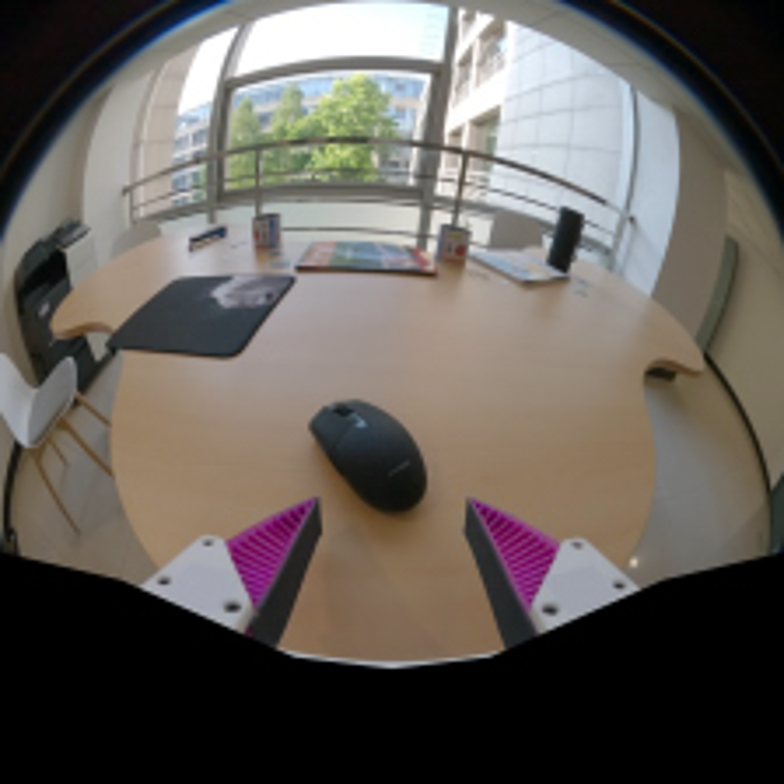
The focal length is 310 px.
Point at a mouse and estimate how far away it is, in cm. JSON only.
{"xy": [369, 446], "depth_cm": 21.0}
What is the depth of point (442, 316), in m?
0.438
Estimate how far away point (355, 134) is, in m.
1.362
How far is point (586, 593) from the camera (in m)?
0.063
